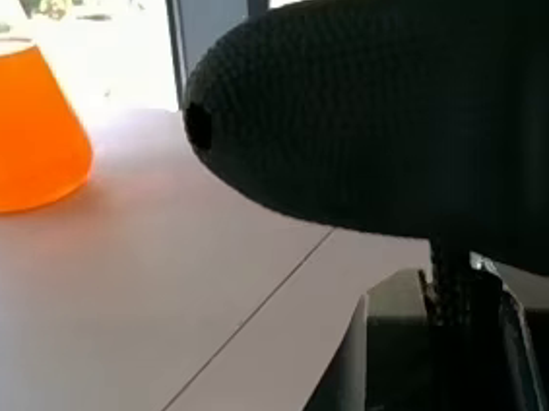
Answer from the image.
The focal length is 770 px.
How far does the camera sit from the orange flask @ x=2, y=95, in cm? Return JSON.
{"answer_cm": 47.8}
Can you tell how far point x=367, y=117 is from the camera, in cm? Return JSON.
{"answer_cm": 6.3}
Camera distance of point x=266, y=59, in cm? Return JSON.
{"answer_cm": 6.5}
